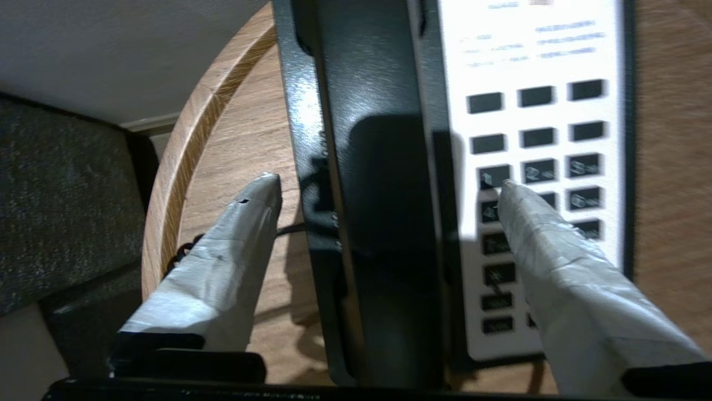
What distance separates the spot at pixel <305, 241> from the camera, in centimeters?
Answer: It's roughly 20.4 centimeters from the lens.
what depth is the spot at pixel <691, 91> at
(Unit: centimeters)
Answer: Maybe 20.1 centimeters.
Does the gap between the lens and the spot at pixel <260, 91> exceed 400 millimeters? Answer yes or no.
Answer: No.
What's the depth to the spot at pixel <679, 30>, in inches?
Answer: It's about 7.8 inches away.
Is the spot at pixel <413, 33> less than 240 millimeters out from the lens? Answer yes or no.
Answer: Yes.
